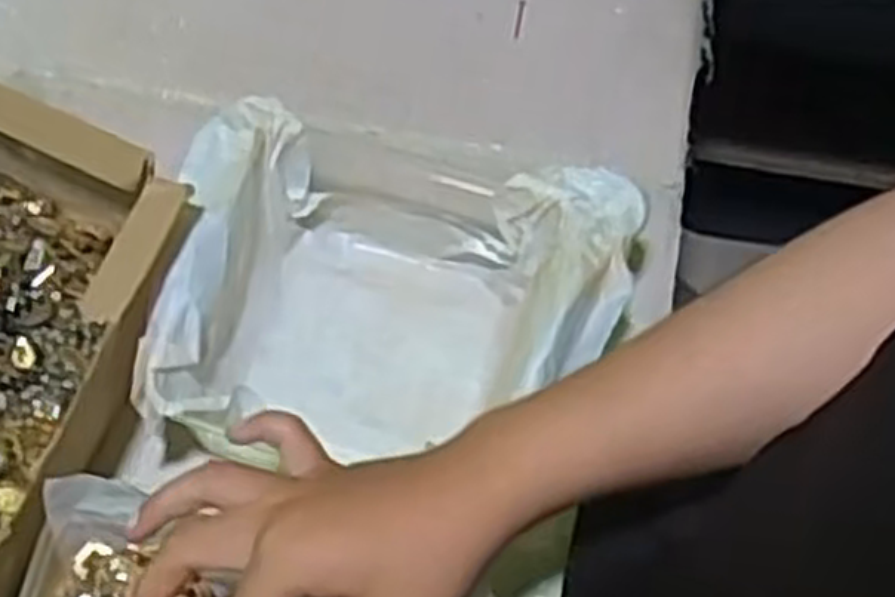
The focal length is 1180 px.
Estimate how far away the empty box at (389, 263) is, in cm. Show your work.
Edge pixels: (161, 286), (636, 283)
Actual size ≈ 22.8 cm
Size in the image = sqrt((636 - 161)^2 + (286 - 283)^2) = 475 px
Depth = focal length * actual size / size in the image = 1180 * 22.8 / 475 = 56.6 cm
